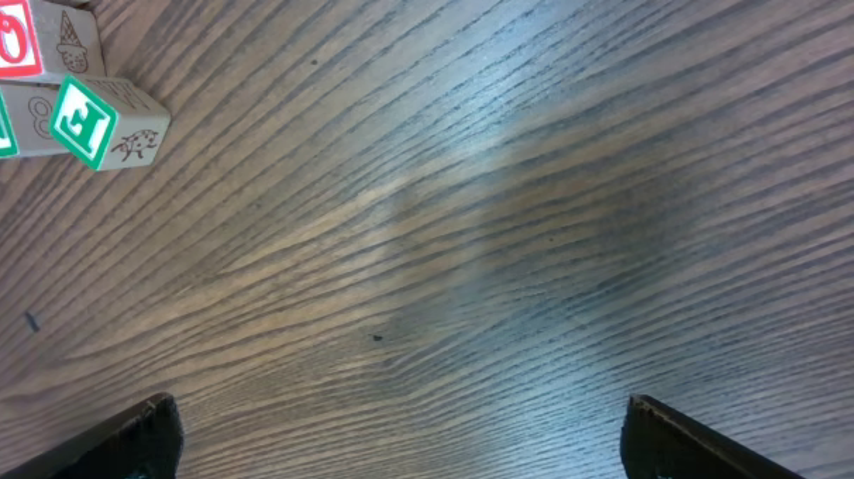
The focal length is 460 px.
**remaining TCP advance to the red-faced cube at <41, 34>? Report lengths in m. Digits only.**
0.13

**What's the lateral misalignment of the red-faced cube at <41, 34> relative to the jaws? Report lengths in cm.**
left 15

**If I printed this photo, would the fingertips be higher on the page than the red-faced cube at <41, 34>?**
no

